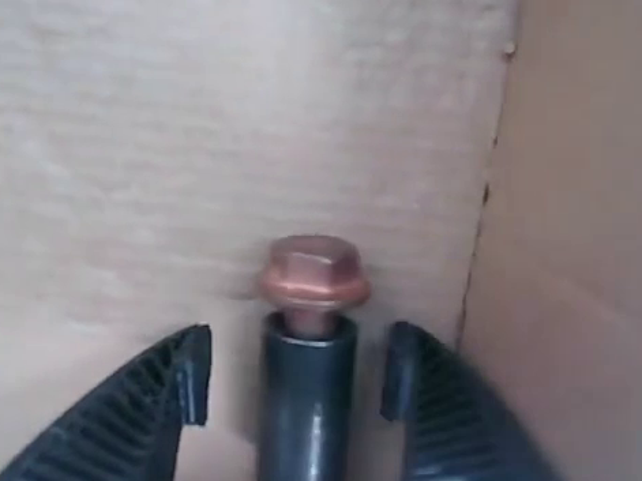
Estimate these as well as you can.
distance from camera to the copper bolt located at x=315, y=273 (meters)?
0.115 meters.
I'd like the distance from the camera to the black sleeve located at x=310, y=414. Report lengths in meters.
Around 0.120 meters.
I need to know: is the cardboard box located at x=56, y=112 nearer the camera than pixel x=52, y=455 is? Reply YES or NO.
NO
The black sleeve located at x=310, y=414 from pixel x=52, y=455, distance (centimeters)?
Estimated: 4.9 centimeters.
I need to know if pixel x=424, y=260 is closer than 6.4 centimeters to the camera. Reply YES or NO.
NO
